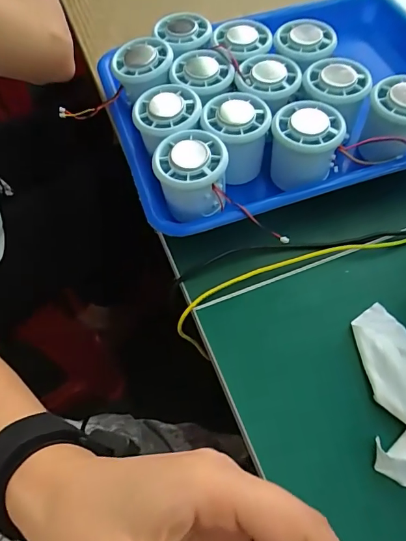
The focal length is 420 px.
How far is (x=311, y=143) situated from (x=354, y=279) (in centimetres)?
11.0

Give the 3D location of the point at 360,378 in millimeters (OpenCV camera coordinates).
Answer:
(108, 74, 291)

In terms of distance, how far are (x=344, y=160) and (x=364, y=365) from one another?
17.0cm

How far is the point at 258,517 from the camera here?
0.15 meters

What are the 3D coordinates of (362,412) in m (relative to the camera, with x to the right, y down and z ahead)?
(0.105, 0.094, 0.279)

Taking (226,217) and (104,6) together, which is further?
(104,6)

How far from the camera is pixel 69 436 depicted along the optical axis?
0.21 meters

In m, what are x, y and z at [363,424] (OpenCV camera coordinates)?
(0.104, 0.100, 0.276)

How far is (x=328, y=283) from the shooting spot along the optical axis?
1.073 feet

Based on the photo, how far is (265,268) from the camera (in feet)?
1.08

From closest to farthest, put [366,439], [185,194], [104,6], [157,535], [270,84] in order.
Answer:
[157,535] → [366,439] → [185,194] → [270,84] → [104,6]

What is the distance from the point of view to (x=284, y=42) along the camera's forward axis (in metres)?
0.39

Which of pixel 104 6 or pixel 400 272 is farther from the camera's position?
pixel 104 6

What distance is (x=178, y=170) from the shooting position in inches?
12.31

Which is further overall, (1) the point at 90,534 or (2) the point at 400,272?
(2) the point at 400,272

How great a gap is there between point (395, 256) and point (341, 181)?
0.245ft

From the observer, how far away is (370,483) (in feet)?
0.86

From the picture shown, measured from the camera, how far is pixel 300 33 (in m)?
0.38

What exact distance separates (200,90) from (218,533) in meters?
0.32

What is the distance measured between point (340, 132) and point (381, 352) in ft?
0.55

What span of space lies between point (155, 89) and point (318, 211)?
6.84 inches

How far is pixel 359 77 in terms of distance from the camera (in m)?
0.35

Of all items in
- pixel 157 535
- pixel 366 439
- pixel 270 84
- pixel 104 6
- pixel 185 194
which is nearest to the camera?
pixel 157 535
